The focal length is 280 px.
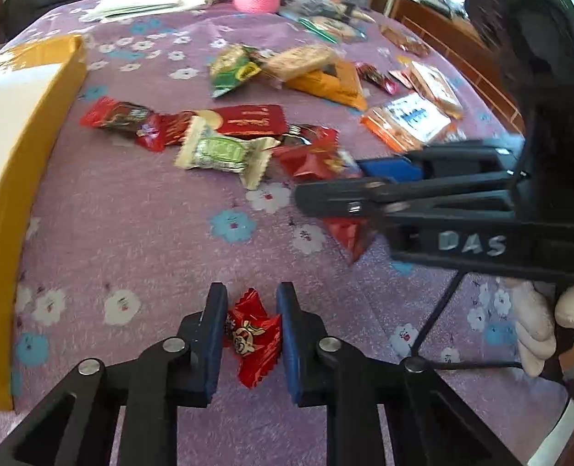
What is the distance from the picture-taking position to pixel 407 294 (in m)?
0.154

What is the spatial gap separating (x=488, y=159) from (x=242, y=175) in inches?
5.55

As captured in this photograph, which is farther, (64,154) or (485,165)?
(64,154)

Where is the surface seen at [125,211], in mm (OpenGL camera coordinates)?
(-88, 11, -137)

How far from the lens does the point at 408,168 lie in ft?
0.460

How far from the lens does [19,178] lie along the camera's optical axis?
97 millimetres

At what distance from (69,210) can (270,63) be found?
19.8 cm

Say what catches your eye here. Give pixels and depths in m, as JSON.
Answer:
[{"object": "small red candy", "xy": [253, 342], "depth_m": 0.107}]

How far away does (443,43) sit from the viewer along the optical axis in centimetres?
85.2

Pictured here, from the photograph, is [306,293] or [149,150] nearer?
[306,293]

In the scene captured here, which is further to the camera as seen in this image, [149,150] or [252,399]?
[149,150]

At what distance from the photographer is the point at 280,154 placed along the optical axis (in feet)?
0.506

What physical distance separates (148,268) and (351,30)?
466 millimetres

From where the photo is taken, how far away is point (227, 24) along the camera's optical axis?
0.295 metres

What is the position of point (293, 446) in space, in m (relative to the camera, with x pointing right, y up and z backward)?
(0.006, -0.093, -0.098)

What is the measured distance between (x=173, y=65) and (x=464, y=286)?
1.029 ft

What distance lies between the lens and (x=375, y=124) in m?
0.226

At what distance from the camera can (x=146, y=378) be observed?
60 millimetres
